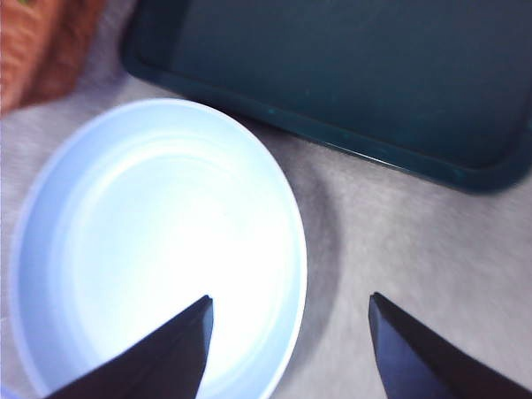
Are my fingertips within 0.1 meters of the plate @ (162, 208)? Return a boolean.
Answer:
False
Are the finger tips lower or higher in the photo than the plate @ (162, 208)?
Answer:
Lower
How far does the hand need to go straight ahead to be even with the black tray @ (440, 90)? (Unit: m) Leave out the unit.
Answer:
0.112
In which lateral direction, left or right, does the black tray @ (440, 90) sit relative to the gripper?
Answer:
right
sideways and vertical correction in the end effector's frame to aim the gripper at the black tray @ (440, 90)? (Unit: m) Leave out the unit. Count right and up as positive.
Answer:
[0.078, 0.055]
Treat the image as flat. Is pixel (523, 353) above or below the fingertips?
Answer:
Below
